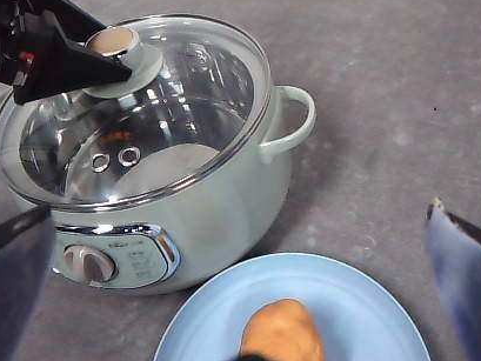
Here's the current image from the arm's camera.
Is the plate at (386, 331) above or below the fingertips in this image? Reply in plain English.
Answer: The plate at (386, 331) appears below the fingertips in the image.
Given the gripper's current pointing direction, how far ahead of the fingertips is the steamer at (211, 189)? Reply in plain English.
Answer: Measured along the approach axis, the fingertips are short of the steamer at (211, 189) by 22.5 centimetres.
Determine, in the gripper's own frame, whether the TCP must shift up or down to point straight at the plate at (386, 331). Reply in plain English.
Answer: For pointing at the plate at (386, 331), the required vertical shift in the end effector's frame is down.
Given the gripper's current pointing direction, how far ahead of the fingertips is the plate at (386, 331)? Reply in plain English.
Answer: Measured along the approach axis, the fingertips are short of the plate at (386, 331) by 19.9 centimetres.
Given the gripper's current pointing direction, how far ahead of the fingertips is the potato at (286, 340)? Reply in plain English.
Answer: Measured along the approach axis, the fingertips are short of the potato at (286, 340) by 16.1 centimetres.
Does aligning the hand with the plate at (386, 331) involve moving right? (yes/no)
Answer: Yes.
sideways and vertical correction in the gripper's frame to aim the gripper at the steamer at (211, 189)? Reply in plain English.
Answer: To center the steamer at (211, 189) on the tool axis, the gripper moves 2.2 centimetres to the left and 11.8 centimetres down.
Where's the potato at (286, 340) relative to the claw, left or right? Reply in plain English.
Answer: The lateral correction needed for the potato at (286, 340) is to the right.
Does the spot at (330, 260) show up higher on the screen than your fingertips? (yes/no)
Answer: No.
